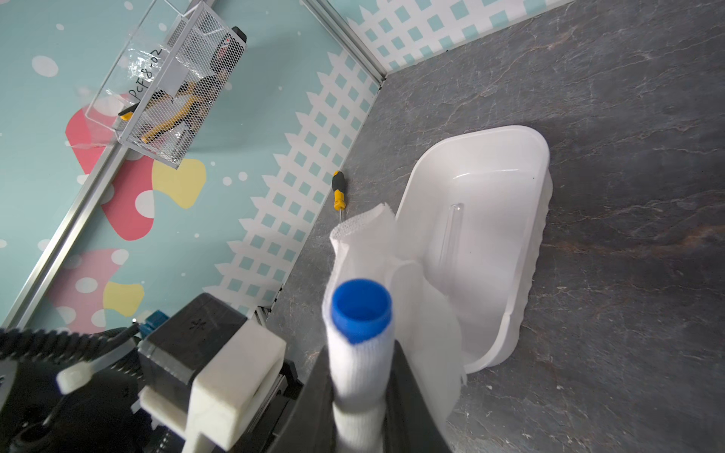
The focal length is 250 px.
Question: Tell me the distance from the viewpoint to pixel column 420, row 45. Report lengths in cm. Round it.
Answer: ~62 centimetres

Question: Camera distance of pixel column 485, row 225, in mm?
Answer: ~321 millimetres

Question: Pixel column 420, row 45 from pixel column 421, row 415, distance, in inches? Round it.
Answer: ~29 inches

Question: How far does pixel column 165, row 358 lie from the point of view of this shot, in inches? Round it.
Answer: ~4 inches

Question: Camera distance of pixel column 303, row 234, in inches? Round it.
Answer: ~30 inches

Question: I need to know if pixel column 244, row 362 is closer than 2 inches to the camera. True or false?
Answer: False

